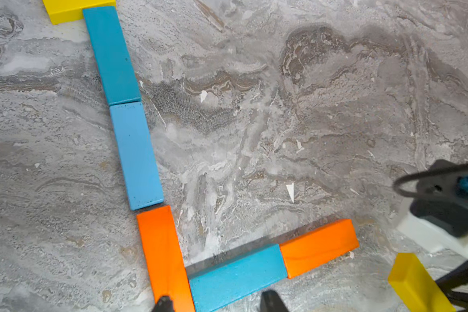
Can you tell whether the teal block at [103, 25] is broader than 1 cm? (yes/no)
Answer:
Yes.
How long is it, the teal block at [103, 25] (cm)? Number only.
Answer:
8.9
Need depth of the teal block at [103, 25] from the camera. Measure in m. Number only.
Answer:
0.244
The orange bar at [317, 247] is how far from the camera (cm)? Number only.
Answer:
26.3
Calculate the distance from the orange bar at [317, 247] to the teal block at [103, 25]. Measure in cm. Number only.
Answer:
28.1
